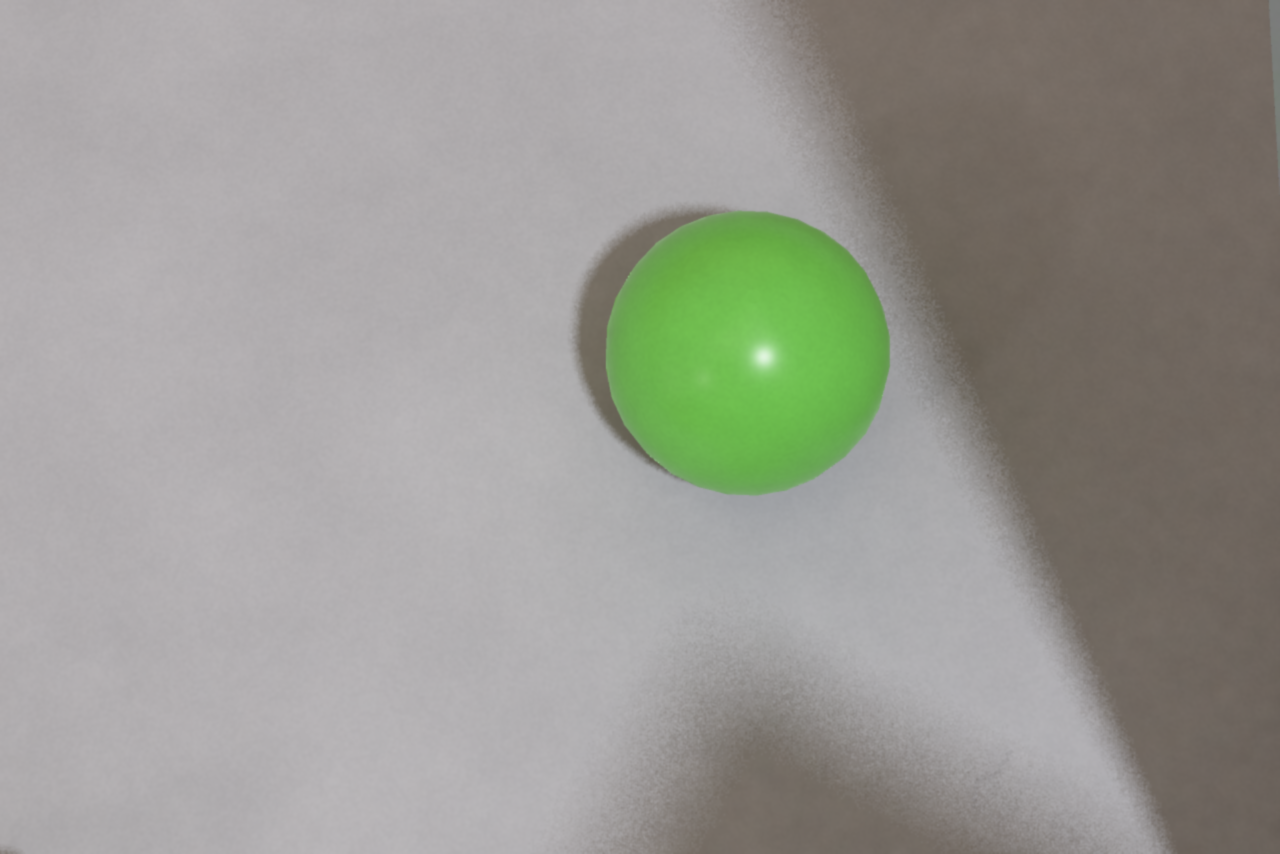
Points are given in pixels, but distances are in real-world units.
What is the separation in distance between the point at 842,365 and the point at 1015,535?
0.045m

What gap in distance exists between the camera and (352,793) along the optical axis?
392 mm

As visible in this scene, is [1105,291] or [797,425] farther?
[1105,291]

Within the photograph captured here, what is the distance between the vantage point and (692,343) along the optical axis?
0.376 metres

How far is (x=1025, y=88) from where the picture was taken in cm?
43.1

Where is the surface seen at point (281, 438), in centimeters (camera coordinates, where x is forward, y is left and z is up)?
(41.0, 5.2, -0.2)

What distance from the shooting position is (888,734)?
39.5 cm

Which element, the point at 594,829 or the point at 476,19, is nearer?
the point at 594,829

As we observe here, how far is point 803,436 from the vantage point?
37.9 cm

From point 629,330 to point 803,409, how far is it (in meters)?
0.026

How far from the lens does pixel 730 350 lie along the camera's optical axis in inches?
14.73

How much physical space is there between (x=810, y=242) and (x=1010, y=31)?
0.071 meters

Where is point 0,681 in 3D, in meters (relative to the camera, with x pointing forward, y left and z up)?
(0.397, 0.090, -0.036)

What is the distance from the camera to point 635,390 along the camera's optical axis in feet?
1.256

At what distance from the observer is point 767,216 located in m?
0.387

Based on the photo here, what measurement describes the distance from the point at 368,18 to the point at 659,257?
0.255ft

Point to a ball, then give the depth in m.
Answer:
(747, 352), 0.374 m

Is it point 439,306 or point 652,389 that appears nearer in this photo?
point 652,389
